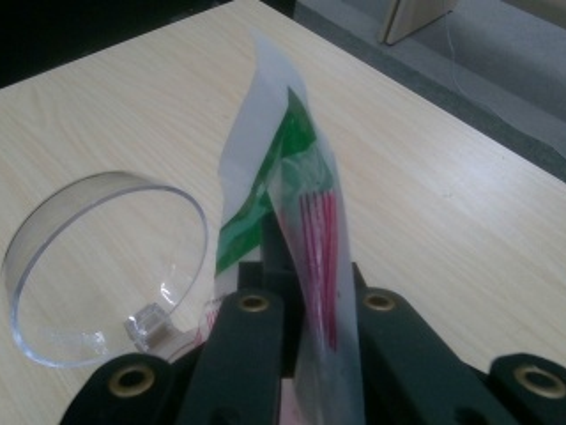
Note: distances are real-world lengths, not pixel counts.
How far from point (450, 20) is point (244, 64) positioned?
1623 mm

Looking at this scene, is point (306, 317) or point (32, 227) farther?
point (32, 227)

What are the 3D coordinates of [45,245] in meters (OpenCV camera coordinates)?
(-0.071, 0.010, 0.109)

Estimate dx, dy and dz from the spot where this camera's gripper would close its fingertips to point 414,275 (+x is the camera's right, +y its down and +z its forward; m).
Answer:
(0.107, 0.045, 0.212)

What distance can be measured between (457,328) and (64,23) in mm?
627

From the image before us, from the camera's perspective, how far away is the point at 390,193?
37.2 cm

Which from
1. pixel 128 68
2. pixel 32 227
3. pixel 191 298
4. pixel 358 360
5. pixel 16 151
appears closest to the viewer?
pixel 358 360

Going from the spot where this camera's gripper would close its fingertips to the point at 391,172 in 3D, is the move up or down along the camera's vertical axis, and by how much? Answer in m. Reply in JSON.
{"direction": "up", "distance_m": 0.046}

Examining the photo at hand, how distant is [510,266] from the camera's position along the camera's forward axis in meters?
0.342

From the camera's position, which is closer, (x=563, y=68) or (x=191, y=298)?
(x=191, y=298)

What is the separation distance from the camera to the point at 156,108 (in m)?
0.403

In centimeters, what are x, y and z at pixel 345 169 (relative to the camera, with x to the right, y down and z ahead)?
(6.1, -4.3, 38.3)

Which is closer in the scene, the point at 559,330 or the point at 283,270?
the point at 283,270

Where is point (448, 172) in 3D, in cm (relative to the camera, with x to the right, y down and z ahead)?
(16.5, -4.0, 39.7)

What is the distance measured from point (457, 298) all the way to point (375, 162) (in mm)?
149

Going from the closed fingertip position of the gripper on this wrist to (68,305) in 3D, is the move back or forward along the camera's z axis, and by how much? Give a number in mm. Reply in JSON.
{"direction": "forward", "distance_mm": 161}

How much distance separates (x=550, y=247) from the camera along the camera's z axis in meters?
0.358

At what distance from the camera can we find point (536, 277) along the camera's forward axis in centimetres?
33.9

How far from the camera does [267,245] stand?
0.092 m

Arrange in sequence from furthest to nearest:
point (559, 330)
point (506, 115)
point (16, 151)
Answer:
point (506, 115)
point (16, 151)
point (559, 330)

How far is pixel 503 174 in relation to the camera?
15.94 inches

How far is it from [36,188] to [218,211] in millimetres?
165

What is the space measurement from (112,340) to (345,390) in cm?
12.7

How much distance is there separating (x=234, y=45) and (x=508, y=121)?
122.4cm

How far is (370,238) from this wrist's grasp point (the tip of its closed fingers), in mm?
241

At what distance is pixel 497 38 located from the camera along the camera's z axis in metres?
1.685

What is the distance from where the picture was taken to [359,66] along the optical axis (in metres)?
0.485
